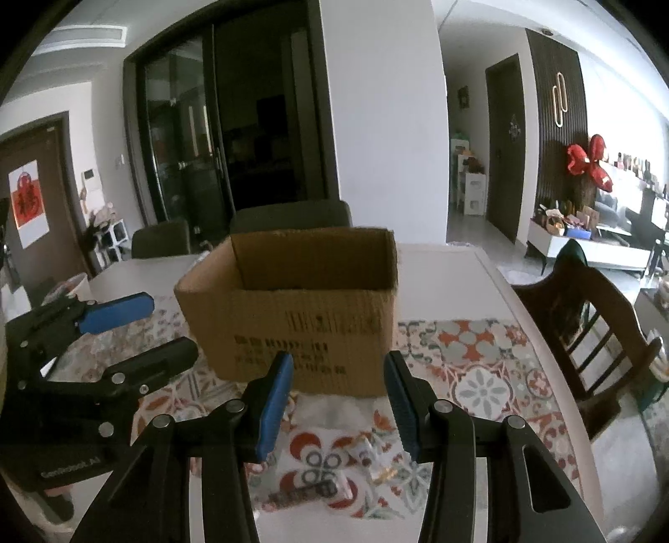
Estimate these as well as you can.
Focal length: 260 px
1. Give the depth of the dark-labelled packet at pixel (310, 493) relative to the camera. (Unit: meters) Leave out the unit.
0.177
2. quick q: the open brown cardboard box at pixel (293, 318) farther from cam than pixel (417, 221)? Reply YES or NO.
NO.
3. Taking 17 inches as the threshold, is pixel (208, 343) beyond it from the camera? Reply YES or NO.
NO.
